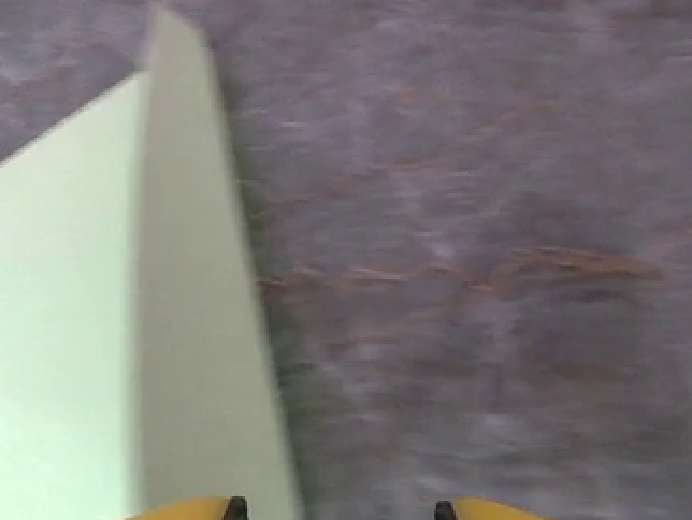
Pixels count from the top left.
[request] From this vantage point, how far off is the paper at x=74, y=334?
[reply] 168 mm
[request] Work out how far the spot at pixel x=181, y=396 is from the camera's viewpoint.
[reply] 162 mm
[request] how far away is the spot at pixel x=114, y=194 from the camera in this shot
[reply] 166 mm
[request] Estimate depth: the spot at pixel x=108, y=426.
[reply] 166 mm
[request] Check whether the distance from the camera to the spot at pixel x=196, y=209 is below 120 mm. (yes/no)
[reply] No
